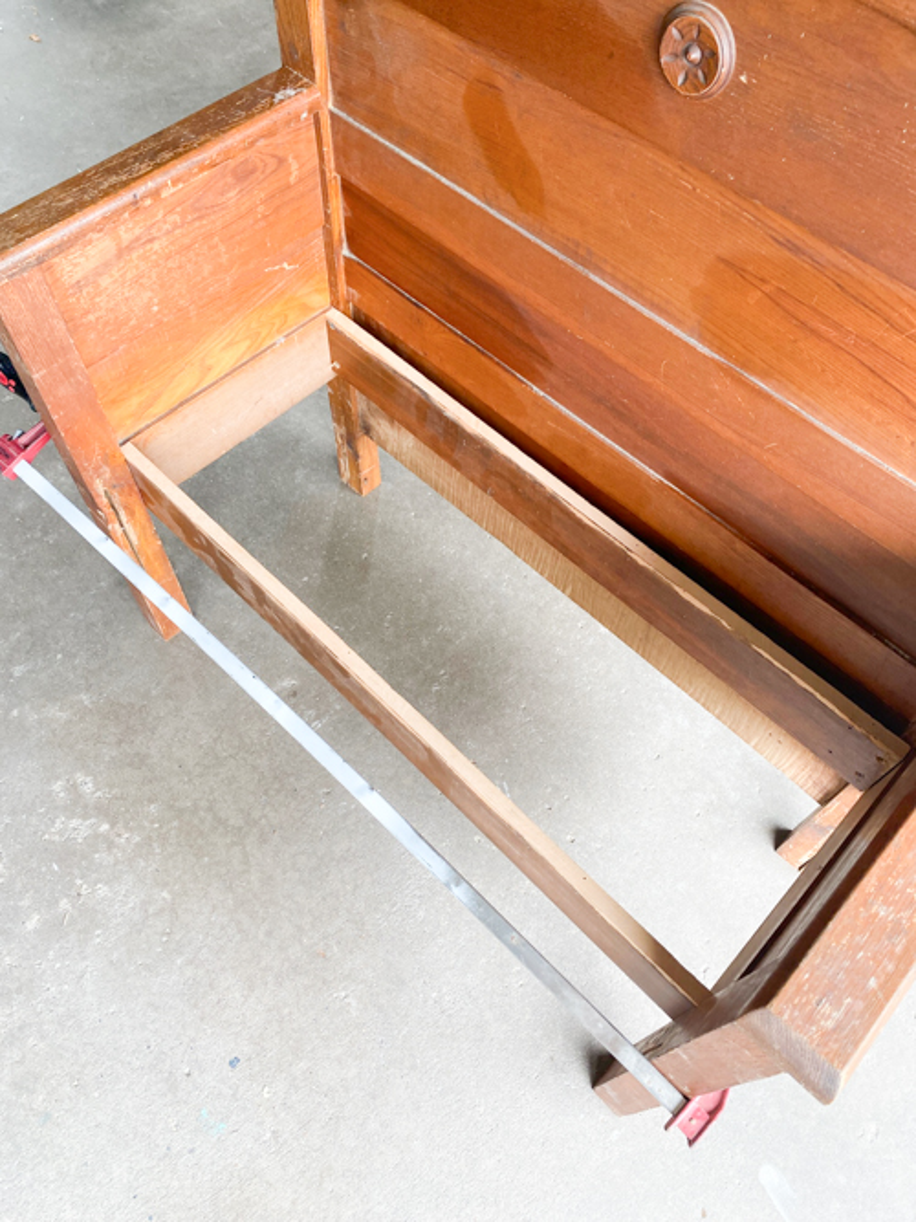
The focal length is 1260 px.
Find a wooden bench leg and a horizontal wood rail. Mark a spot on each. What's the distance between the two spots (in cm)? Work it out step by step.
Wooden bench leg: pixel (698, 1054), depth: about 147.2 cm
Horizontal wood rail: pixel (425, 746), depth: about 175.7 cm
Gap in the image plane: about 46.3 cm
Depth gap = 175.7 - 147.2 = 28.5 cm
Distance = sqrt(gap in the image plane^2 + depth gap^2) = sqrt(46.3^2 + 28.5^2) = 54.4 cm
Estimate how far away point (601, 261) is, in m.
1.679
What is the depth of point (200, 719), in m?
2.454
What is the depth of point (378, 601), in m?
2.620
